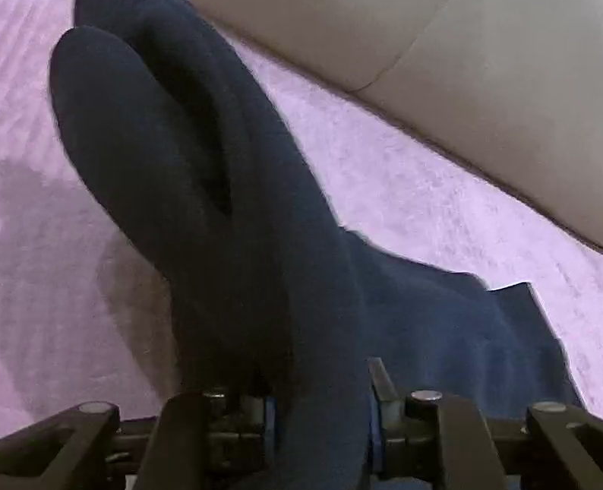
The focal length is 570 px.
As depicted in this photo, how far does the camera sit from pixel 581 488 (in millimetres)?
66

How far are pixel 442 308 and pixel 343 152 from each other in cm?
17.3

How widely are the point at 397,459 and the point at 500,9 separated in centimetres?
46.5

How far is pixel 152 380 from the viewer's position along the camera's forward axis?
0.243 m

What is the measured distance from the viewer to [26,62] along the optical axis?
0.308 metres

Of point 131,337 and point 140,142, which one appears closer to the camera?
point 140,142

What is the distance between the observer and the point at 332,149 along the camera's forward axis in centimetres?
45.8

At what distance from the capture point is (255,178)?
0.116 metres

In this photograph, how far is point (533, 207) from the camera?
679 millimetres

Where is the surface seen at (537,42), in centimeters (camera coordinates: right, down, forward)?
(22.7, -19.5, 48.8)

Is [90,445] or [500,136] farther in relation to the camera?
[500,136]

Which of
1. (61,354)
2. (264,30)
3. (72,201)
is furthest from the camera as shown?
(264,30)

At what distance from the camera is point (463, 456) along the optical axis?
78mm

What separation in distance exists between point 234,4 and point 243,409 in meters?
0.378

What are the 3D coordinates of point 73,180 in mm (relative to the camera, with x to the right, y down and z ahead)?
(-121, -33, 281)

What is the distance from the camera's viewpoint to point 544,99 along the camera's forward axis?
0.535m

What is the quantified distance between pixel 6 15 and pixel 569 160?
23.28 inches

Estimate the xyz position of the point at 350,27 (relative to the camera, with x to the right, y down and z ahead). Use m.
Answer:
(0.040, -0.179, 0.443)

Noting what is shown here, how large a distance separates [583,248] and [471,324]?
47.7cm

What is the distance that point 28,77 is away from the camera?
0.302m

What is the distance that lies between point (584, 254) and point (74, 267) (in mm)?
696

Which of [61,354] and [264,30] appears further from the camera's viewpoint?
[264,30]

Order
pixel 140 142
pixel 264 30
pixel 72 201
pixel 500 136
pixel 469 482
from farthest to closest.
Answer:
pixel 500 136 > pixel 264 30 > pixel 72 201 > pixel 140 142 > pixel 469 482
